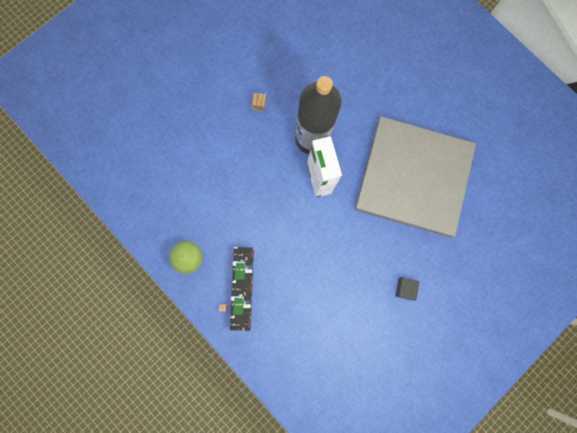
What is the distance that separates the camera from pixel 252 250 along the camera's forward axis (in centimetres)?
105.2

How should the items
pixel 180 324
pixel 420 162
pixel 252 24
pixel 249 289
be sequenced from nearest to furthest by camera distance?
pixel 249 289, pixel 420 162, pixel 252 24, pixel 180 324

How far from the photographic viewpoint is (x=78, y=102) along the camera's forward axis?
1.142m

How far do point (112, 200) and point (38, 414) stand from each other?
1.156m

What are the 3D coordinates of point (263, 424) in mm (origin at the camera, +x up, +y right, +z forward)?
(-826, -99, 1734)

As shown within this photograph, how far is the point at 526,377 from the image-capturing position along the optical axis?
1.791m

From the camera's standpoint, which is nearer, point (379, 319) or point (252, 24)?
point (379, 319)

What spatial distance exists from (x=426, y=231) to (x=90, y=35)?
1.027 metres

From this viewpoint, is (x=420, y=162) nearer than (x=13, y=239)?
Yes

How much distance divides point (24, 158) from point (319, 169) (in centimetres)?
152.6

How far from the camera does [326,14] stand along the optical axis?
120.3 centimetres

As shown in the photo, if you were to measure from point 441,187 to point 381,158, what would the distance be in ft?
0.540

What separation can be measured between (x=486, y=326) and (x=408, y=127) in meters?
0.532

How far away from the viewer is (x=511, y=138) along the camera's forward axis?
1158 millimetres

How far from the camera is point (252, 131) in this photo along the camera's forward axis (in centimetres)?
114.2

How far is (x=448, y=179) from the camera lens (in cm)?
109.8

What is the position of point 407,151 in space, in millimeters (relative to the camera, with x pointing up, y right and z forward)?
(164, 301, 1107)

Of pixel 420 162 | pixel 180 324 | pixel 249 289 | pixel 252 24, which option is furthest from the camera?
pixel 180 324

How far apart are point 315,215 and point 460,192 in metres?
0.367

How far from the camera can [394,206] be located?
1083 millimetres

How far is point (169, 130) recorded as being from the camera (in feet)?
3.727

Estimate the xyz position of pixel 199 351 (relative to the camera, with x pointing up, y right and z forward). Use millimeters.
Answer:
(-546, -361, 1773)
